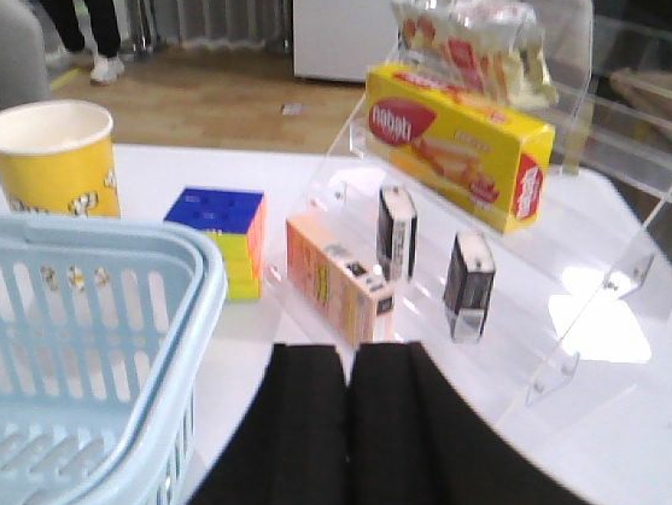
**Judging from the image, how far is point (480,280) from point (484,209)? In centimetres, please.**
Approx. 7.3 centimetres

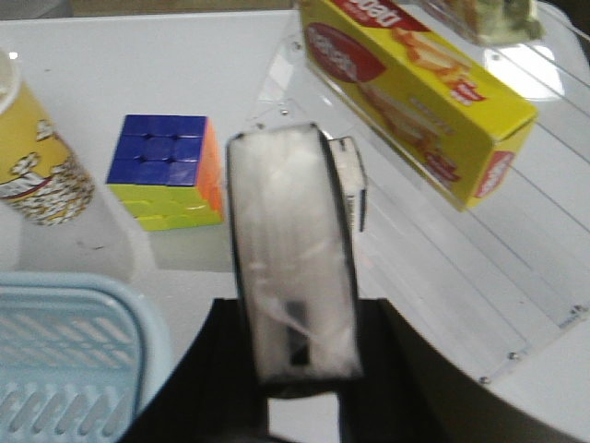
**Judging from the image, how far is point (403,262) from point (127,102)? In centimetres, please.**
Approx. 41.1 centimetres

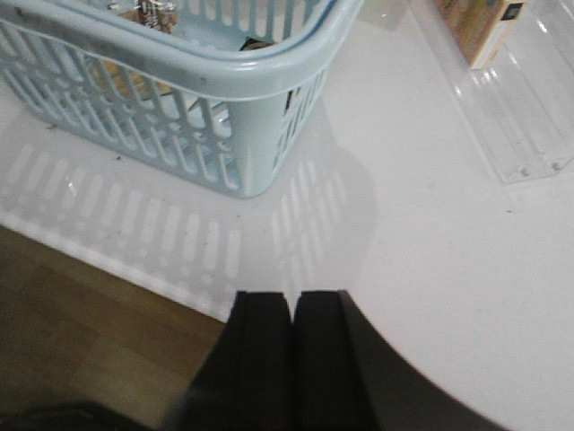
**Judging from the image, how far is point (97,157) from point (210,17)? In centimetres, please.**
Approx. 18.7 centimetres

